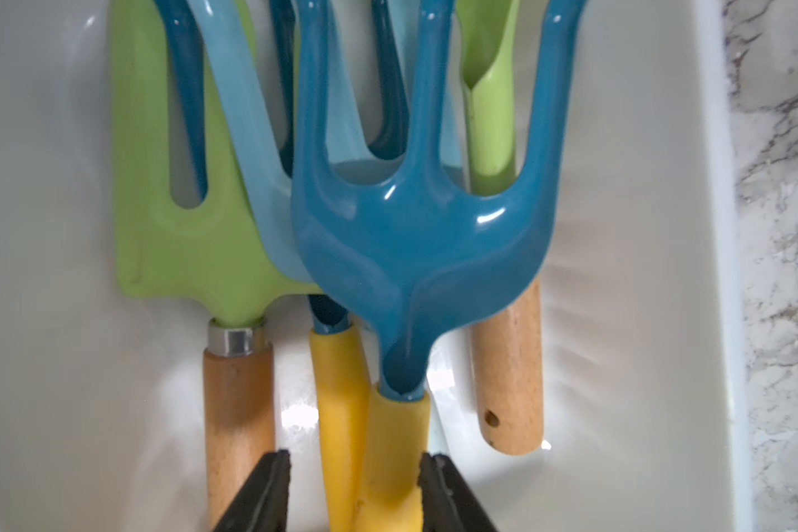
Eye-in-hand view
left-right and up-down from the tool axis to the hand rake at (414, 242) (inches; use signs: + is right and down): 0.6, -2.0
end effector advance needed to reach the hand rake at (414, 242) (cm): 2.0
